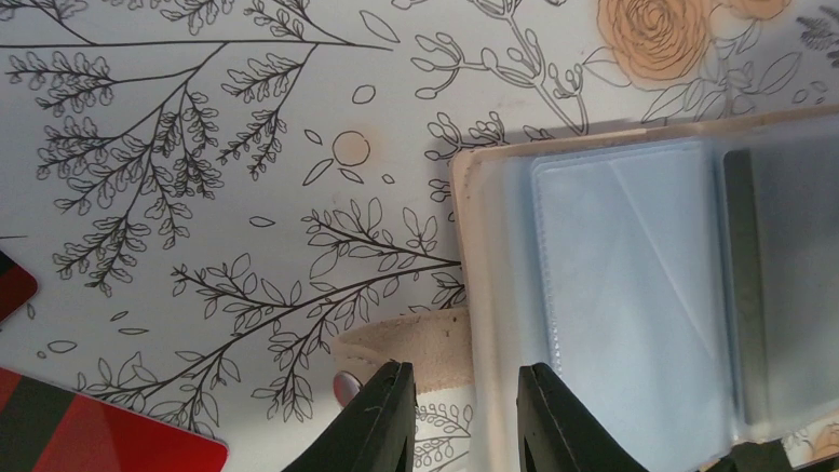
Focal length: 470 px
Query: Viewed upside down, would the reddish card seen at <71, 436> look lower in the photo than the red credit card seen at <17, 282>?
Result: no
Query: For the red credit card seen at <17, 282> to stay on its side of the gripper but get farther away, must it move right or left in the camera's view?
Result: left
